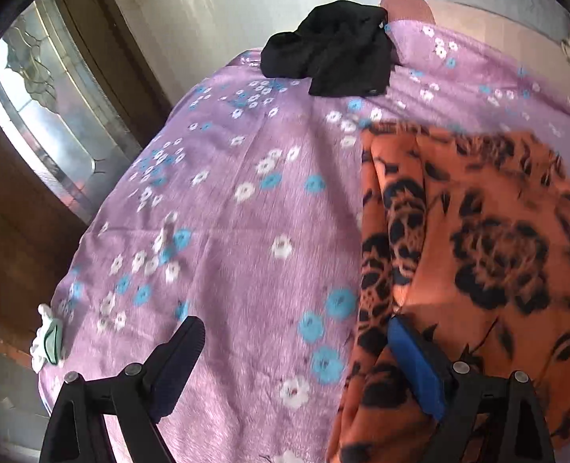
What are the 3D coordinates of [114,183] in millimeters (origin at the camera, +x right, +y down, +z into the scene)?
(-588, -177, 677)

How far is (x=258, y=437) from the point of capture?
0.10 m

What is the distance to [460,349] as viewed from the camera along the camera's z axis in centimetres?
7.8

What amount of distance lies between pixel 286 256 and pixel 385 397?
0.403 feet

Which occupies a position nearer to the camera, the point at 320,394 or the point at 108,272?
the point at 320,394

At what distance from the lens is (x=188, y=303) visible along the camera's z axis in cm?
17.6

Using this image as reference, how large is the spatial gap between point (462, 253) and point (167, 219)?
0.28 meters

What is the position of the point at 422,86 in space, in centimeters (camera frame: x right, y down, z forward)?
(22.1, -24.5, 30.1)

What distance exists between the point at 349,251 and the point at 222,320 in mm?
103

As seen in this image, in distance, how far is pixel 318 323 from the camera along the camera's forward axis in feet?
0.46

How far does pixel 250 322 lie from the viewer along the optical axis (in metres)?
0.15

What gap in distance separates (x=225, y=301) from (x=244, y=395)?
2.77 inches

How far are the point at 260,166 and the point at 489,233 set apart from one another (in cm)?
22.8

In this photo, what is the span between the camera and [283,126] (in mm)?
307

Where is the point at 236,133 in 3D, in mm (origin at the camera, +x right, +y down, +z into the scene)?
(-72, -147, 338)

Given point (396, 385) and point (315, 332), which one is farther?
point (315, 332)

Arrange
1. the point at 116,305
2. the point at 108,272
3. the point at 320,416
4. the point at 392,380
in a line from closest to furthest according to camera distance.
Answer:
the point at 392,380 < the point at 320,416 < the point at 116,305 < the point at 108,272

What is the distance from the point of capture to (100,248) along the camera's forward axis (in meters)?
0.27

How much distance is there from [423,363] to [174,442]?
168 mm

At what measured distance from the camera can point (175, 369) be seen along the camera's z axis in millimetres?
72

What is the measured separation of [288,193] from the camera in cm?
22.4

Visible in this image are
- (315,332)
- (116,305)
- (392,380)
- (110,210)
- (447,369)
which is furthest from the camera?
(110,210)

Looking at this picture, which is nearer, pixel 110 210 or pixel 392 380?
pixel 392 380
